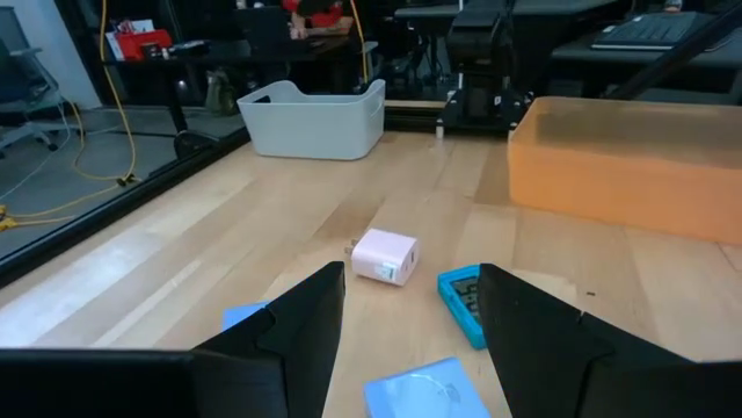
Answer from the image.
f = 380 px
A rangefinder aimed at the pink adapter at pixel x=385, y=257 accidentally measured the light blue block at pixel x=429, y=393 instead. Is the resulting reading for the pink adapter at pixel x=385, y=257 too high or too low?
too low
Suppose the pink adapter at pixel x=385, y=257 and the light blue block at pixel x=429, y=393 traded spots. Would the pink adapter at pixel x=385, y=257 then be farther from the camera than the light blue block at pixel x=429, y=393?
no
